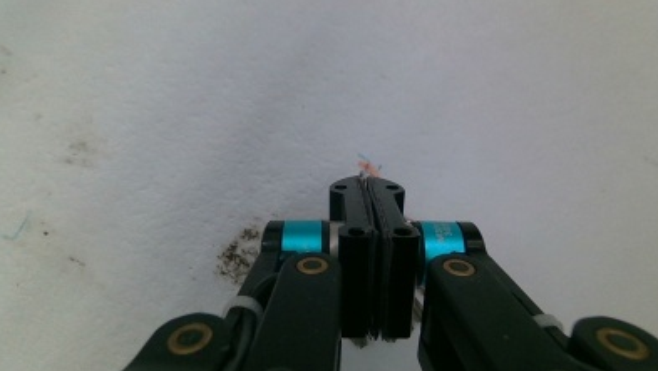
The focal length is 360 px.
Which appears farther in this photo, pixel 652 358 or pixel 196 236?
pixel 196 236

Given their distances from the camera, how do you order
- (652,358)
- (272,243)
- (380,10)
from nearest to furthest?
(652,358), (272,243), (380,10)

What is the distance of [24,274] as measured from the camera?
0.13m

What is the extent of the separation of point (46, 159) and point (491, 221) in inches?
6.52

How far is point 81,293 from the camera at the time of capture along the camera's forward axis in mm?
134

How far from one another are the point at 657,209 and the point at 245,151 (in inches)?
6.04

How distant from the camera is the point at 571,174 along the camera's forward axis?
13.3cm

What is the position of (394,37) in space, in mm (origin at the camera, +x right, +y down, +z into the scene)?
(24, -54, 132)

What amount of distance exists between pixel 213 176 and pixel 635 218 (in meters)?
0.16

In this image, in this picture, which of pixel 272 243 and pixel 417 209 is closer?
pixel 272 243

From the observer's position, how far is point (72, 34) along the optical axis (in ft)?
0.43

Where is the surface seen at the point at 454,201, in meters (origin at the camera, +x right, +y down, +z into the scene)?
(0.046, 0.006, 0.133)

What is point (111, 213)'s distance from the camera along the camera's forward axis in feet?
0.44

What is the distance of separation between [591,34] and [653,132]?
43mm

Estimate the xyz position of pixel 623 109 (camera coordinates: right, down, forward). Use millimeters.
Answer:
(108, -28, 133)

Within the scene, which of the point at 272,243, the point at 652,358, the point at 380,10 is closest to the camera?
the point at 652,358

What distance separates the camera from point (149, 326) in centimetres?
13.4

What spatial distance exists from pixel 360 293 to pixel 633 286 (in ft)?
0.39

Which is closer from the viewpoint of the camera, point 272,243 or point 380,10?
point 272,243

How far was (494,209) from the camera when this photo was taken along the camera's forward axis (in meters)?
0.13

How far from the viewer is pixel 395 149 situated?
0.13 meters

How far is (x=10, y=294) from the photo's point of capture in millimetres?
134
